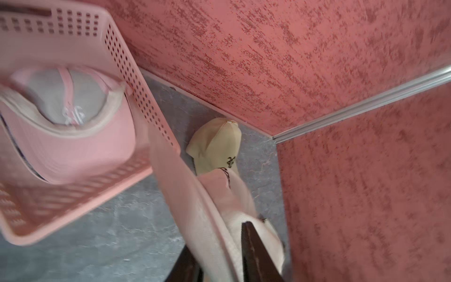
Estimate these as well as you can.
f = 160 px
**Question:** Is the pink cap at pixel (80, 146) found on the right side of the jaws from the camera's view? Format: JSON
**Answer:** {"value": false}

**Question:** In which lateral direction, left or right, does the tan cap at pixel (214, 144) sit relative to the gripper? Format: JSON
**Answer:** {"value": "left"}

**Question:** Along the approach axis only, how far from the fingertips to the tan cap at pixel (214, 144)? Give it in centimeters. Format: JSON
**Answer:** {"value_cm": 32.8}

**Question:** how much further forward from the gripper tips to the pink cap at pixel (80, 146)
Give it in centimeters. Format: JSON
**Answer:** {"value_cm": 20.0}

